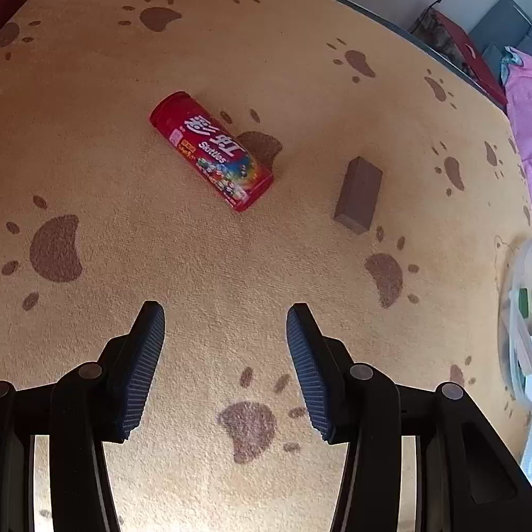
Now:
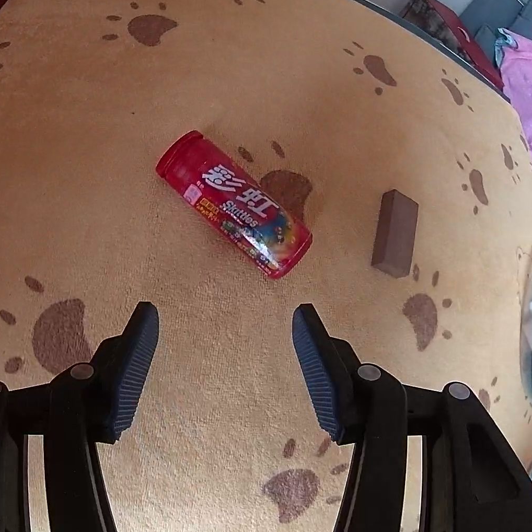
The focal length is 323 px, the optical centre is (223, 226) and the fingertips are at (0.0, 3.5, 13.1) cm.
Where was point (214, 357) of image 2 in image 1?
[182, 275]
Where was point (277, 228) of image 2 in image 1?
[242, 165]
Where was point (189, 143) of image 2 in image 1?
[176, 99]
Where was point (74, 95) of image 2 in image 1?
[91, 65]
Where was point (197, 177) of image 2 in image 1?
[180, 123]
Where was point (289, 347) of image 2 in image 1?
[250, 277]
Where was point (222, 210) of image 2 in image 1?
[197, 148]
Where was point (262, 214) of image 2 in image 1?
[230, 153]
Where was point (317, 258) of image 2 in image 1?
[281, 204]
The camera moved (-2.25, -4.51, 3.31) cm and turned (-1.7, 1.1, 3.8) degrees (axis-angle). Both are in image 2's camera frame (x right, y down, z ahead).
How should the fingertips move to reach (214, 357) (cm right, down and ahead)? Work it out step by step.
Same point in image 1: (182, 275)
Lens distortion: too large to triangulate
Depth by eye ≈ 16.5 cm
Right of the camera ≈ -0.5 cm
Down from the camera ≈ 7.1 cm
From the fingertips = (right, down, depth) − fingertips = (-0.5, 7.1, 16.5) − (0.0, 3.5, 13.1) = (-0.5, 3.6, 3.4) cm
Is that point where the fingertips would close? no
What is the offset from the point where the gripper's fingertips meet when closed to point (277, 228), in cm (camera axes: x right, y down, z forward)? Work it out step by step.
Same point in image 1: (242, 165)
Lens distortion: small
Corrected for the turn = (242, 165) rotated by (1.7, -1.1, -3.8) degrees = (231, 154)
Parallax in y = 154 − 228 = -74 px
Pixels from centre = 154 − 226 = -72 px
Depth = (focal length × move down − pixels from centre × move ahead) / parallax = (323 × (-4.51) − (-72) × 3.31) / (-74) = (-1456.73 − (-238.32)) / (-74) = -1218.41 / (-74) = 16.5 cm
Right of the camera = (x − centre x) × depth / focal length = (277 − 223) × 16.5 / 323 = 2.8 cm
Down from the camera = (y − centre y) × depth / focal length = (228 − 226) × 16.5 / 323 = 0.1 cm
From the fingertips = (right, down, depth) − fingertips = (2.8, 0.1, 16.5) − (0.0, 3.5, 13.1) = (2.8, -3.4, 3.4) cm
Is that point where the fingertips would close? no
